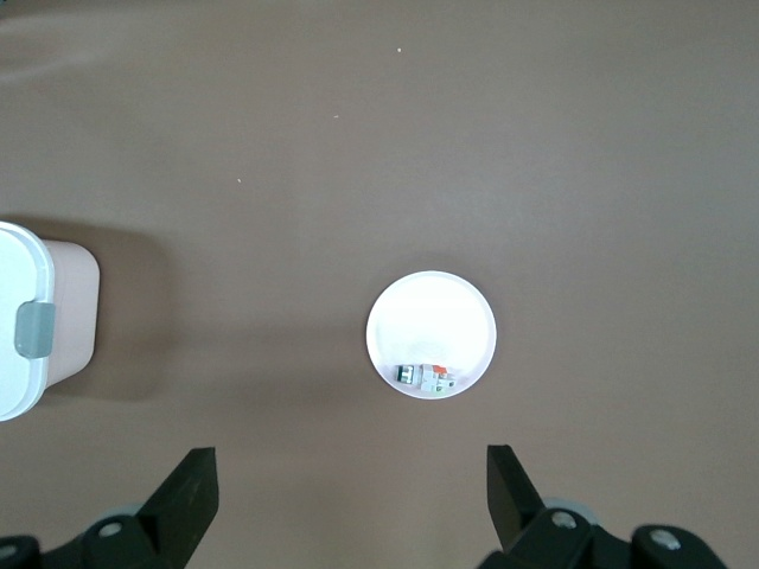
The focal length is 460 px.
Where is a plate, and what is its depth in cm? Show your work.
Location: (431, 319)
Edge pixels: (367, 335), (496, 335)
Apparent size = 496 - 367 = 129 px
Physical size ≈ 18.6 cm
Distance = focal length * physical size / apparent size = 460 * 18.6 / 129 = 66.3 cm
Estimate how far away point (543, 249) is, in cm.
66.2
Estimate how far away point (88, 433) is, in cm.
69.8
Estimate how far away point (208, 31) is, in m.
0.66
